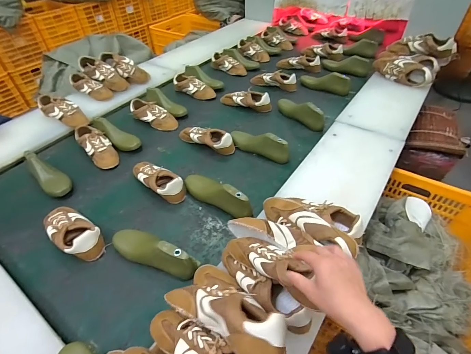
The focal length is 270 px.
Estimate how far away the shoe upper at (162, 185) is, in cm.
85.9
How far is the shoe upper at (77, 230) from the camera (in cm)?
72.4
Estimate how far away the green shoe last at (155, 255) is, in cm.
66.0
